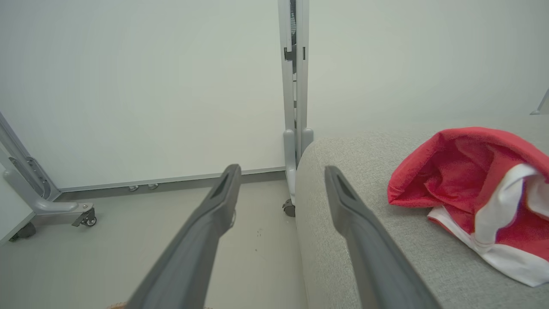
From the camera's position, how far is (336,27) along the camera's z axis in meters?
0.595

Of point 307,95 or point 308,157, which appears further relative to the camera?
point 307,95

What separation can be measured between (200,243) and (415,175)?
0.803 ft

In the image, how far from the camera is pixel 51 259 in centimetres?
65.0

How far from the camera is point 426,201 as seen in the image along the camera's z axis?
0.745ft

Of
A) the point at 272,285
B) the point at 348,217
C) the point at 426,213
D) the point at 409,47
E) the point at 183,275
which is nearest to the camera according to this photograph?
the point at 183,275

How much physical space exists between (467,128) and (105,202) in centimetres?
117.0

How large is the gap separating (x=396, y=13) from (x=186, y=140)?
2.568 ft

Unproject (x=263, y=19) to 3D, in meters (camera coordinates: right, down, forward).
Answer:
(-0.038, -0.430, 0.580)

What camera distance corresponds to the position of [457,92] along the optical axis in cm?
71.9

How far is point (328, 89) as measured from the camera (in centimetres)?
69.5

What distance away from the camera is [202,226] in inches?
2.90

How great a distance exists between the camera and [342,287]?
0.240 meters

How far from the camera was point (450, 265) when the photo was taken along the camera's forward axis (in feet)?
0.636

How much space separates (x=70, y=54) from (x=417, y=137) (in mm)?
955

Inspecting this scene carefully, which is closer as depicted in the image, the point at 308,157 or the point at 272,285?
the point at 308,157

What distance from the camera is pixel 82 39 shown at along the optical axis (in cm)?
56.6

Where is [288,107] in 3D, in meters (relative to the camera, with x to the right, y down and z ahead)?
(0.044, -0.223, 0.728)

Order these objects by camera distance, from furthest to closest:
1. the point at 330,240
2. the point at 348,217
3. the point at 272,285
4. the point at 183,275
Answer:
the point at 272,285 → the point at 330,240 → the point at 348,217 → the point at 183,275

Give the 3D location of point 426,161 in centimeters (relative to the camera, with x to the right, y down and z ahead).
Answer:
(15.9, -1.0, 21.6)

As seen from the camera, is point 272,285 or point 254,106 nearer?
point 272,285

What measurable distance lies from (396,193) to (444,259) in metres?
0.078

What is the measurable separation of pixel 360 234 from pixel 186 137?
789mm
